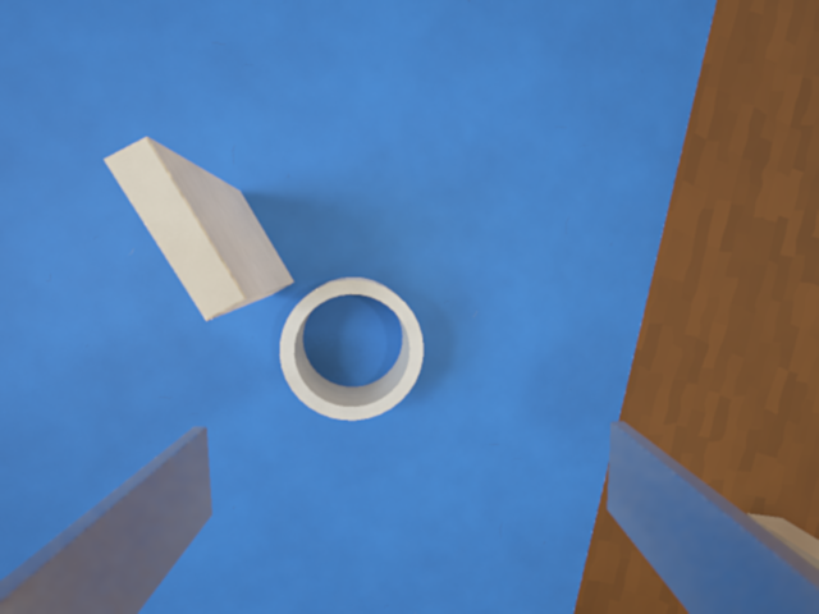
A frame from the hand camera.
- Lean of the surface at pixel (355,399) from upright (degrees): 0
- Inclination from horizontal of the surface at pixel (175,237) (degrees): 0
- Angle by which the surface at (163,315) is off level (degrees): 0
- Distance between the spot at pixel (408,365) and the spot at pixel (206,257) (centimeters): 15
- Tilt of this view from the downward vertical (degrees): 9
